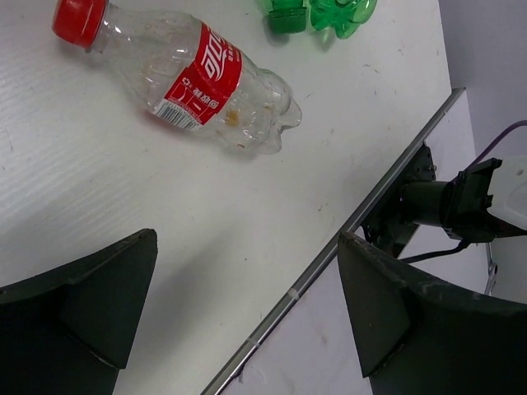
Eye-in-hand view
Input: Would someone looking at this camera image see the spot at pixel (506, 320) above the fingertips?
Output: Nope.
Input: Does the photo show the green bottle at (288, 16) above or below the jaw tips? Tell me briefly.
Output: In the photo, the green bottle at (288, 16) is above the jaw tips.
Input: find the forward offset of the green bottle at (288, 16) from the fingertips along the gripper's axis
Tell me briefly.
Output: Roughly 20.5 cm ahead of the tips.
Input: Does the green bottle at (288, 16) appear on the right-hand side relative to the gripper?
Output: yep
